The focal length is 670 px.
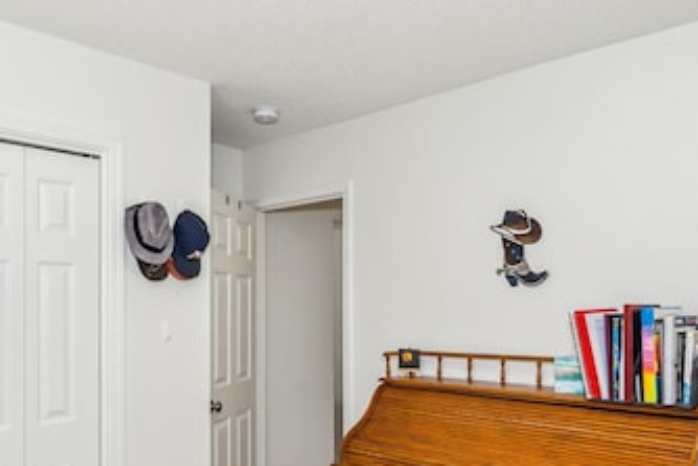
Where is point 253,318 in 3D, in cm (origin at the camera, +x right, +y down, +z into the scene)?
(-58, 52, 399)

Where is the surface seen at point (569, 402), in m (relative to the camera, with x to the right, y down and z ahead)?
(0.78, 0.61, 2.46)

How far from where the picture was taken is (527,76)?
9.99 feet

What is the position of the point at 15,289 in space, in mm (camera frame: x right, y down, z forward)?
(-1214, 204, 2335)

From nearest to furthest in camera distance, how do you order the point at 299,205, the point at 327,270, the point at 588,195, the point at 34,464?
the point at 34,464 < the point at 588,195 < the point at 299,205 < the point at 327,270

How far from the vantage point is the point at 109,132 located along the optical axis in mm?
2670

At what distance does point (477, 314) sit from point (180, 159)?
148 cm

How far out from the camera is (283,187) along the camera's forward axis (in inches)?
157

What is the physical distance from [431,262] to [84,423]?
1722 millimetres

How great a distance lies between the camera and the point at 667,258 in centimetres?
261

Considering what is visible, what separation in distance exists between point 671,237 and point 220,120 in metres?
2.21

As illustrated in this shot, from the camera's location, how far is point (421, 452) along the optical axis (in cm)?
267

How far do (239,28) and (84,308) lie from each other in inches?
47.3

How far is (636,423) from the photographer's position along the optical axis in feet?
7.55

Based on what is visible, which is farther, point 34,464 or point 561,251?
point 561,251

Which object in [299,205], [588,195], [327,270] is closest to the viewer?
[588,195]

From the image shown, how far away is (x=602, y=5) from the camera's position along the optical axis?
8.06 feet

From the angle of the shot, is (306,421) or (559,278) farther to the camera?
(306,421)

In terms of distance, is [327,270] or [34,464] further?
[327,270]

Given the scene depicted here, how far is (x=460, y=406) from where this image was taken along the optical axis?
2737 mm

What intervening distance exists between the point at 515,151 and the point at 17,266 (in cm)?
208

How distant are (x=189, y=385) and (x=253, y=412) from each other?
118 centimetres

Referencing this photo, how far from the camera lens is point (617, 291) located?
8.89 feet
